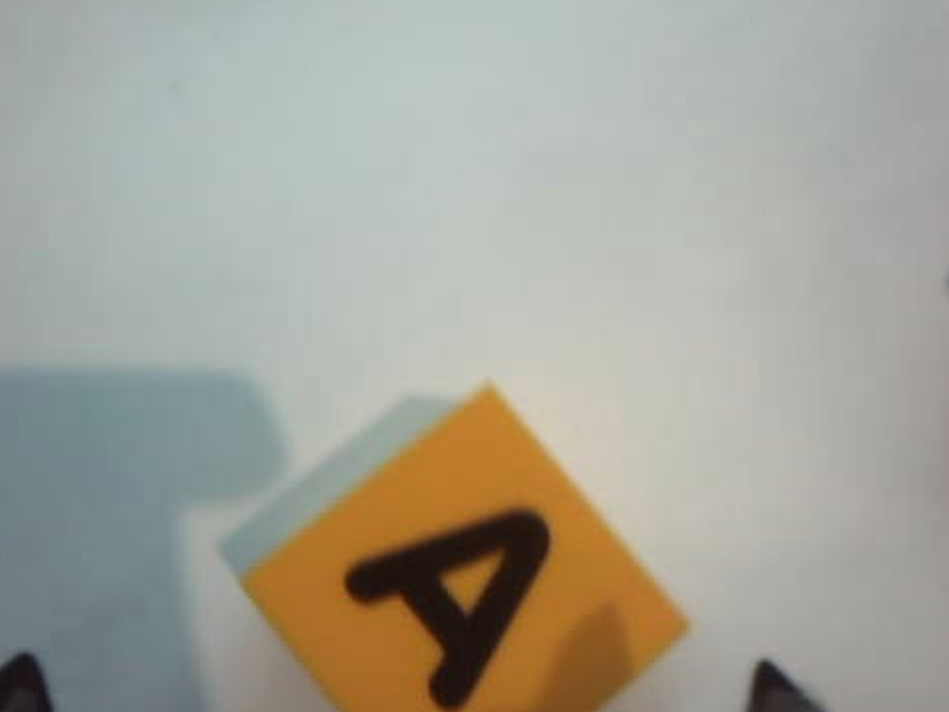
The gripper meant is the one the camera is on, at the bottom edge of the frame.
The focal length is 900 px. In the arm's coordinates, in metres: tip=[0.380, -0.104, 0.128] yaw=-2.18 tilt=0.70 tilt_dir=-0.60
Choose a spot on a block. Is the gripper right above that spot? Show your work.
Block: at (460, 623)
Going straight down, the gripper lands at: (418, 637)
Gap right in the image ≈ 0.005 m
Gap up in the image ≈ 0.003 m
Image right, in the arm's axes = (cos(yaw), sin(yaw)) = (cos(-2.18), sin(-2.18)) = (-0.572, -0.820)
Image up, in the arm's axes = (-sin(yaw), cos(yaw)) = (0.820, -0.572)
Move = gap right · image right + gap up · image up = 0.005 · (-0.572, -0.820) + 0.003 · (0.820, -0.572) = (0.000, -0.006) m
New position = tip + move = (0.380, -0.104) + (0.000, -0.006) = (0.380, -0.110) m
Distance to move = √(0.000² + (-0.006)²) = 0.006 m
Lined up (within 0.02 m)? 0.006 < 0.02, so yes
